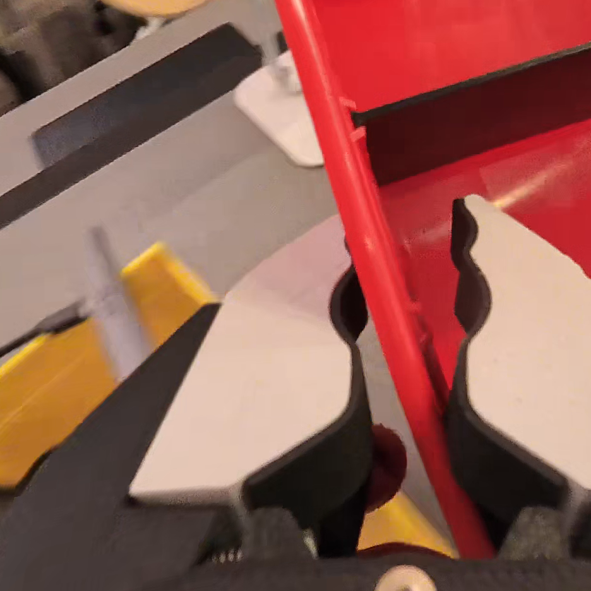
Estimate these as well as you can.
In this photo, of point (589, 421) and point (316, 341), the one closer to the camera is point (589, 421).
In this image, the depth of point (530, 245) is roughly 3.8 in.
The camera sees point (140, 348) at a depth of 11.3 in.
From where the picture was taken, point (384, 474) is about 4.9 in away.
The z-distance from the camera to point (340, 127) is 3.5 in.
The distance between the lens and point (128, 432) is 3.1 in.
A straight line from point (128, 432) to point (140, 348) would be 8.5 in long.
